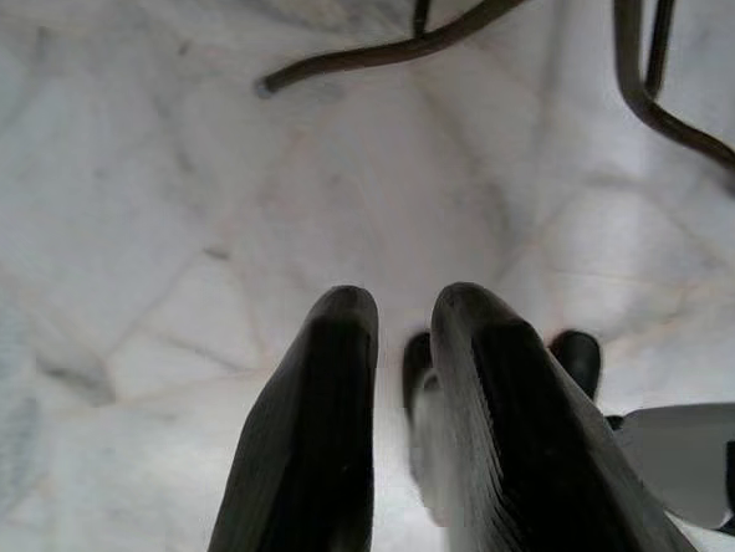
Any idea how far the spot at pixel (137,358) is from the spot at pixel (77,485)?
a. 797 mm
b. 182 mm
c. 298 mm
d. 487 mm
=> b
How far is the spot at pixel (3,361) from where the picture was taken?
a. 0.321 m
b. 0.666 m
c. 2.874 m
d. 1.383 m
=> b
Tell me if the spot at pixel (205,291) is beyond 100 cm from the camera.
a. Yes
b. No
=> b
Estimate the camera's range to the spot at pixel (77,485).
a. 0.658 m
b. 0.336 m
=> a
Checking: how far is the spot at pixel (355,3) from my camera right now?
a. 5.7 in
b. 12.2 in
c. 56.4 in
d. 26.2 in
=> d
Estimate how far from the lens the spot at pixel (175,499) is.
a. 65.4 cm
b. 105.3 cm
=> a
